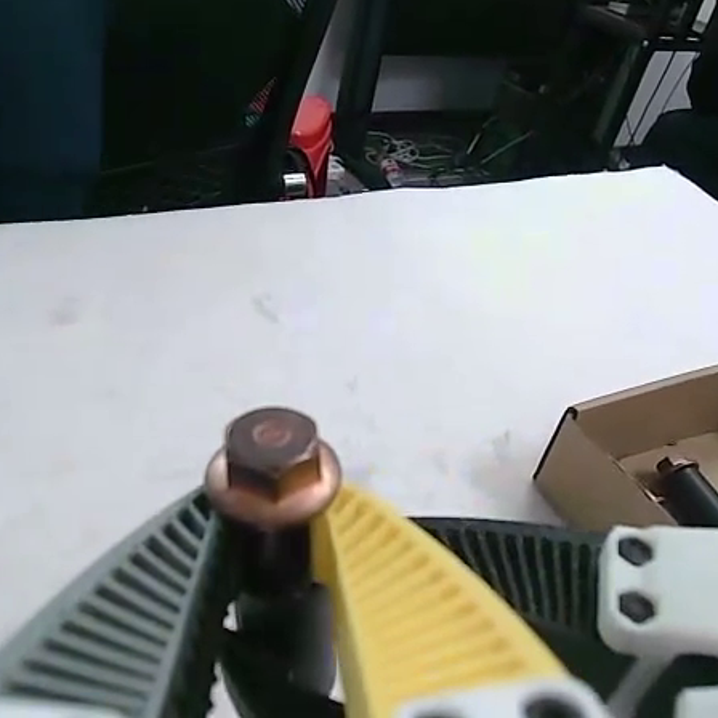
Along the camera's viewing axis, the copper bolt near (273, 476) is 10.5 cm out.
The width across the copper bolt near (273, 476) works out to 1.8 cm.
